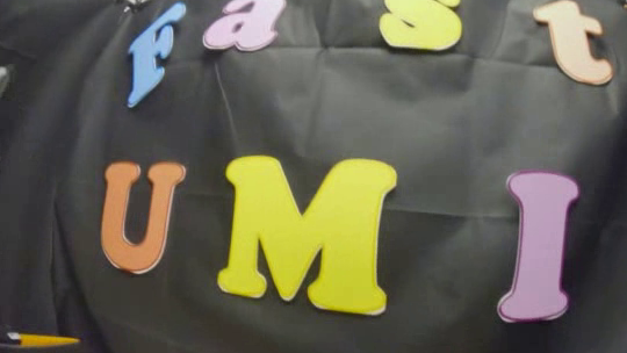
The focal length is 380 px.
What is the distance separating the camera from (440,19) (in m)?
0.834

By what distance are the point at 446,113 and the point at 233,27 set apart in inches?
25.68

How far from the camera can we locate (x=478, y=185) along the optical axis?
703 mm

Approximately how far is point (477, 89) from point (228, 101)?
1.928 ft

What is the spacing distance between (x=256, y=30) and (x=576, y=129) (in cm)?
84.3

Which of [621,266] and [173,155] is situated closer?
[621,266]

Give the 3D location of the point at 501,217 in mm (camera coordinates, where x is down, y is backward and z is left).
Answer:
(78, -672, -362)

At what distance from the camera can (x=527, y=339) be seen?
0.608 metres

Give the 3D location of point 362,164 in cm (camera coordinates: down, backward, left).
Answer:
(-3.1, -77.5, -10.0)

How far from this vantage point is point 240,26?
1.003 m

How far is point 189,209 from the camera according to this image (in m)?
0.906

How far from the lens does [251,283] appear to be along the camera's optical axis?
0.796 metres

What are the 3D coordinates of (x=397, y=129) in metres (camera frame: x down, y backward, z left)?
(-0.117, -0.783, -0.172)

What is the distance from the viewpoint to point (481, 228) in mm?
676

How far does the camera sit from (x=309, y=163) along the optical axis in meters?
0.815

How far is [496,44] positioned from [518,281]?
617mm

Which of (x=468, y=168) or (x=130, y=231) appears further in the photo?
(x=130, y=231)

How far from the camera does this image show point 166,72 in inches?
41.99

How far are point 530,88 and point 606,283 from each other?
0.519m

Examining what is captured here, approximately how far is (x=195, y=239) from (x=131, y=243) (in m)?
0.228
